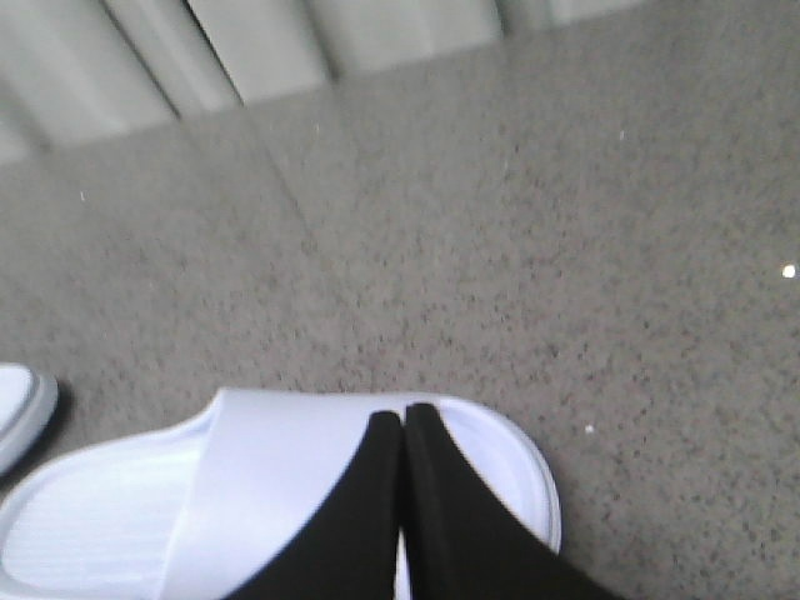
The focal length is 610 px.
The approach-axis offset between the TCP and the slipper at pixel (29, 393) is 175 millimeters.
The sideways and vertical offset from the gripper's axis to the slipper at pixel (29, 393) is 186 millimeters left and 88 millimeters down.
